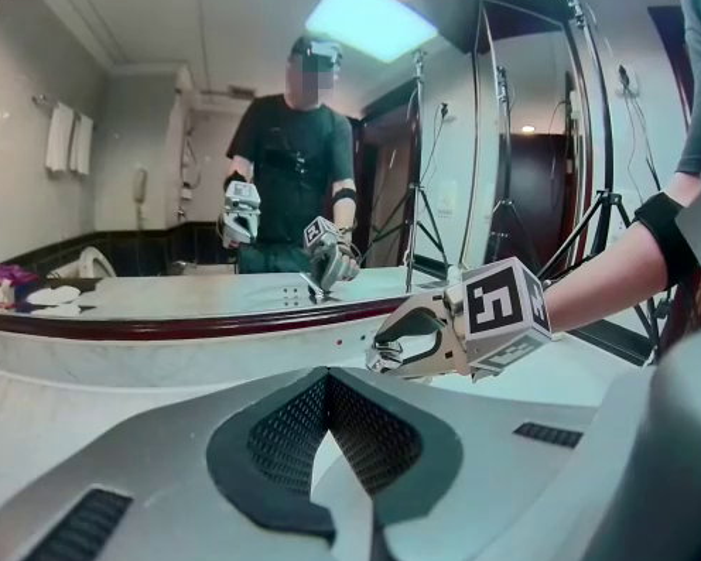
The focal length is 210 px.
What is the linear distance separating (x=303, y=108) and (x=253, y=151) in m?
0.27

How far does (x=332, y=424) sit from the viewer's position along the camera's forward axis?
0.10 m

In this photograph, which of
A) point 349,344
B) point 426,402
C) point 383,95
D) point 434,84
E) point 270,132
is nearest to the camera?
point 426,402

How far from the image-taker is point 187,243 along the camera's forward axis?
1827 millimetres

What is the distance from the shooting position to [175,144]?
46.40 inches

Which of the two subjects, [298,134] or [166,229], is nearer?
[298,134]

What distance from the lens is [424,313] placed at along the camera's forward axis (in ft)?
0.87

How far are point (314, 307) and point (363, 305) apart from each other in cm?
9.8

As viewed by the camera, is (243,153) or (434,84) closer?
(243,153)

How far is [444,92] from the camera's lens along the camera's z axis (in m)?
0.85

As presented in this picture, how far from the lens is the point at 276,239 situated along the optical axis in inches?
34.37

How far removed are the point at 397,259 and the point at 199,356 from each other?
1359 millimetres

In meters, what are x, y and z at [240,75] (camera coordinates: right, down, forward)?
(-0.855, -1.671, 1.142)

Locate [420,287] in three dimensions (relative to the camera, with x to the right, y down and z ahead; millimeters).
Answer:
(291, 32, 879)

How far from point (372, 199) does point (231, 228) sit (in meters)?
1.74

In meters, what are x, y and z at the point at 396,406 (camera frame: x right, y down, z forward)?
(0.017, 0.045, 0.071)

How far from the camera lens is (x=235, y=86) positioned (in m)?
1.26

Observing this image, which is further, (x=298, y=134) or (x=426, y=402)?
(x=298, y=134)

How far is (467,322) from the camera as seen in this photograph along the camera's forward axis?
0.19 metres

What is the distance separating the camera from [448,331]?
0.23 meters

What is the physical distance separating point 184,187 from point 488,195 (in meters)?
2.41

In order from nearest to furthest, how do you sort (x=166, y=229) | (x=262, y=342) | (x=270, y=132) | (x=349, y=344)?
(x=262, y=342) → (x=349, y=344) → (x=270, y=132) → (x=166, y=229)

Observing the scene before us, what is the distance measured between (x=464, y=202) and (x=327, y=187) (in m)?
0.65
